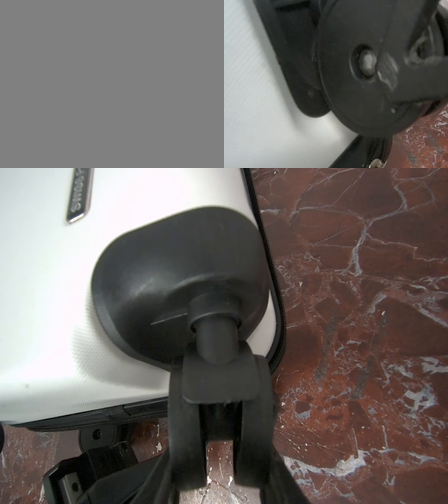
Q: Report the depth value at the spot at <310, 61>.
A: 8.8 centimetres.
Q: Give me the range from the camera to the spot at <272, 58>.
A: 7.7 centimetres.
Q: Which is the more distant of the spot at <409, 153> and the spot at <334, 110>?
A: The spot at <409, 153>.
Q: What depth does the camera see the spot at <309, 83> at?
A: 8.7 centimetres.
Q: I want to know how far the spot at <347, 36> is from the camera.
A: 7.5 centimetres.
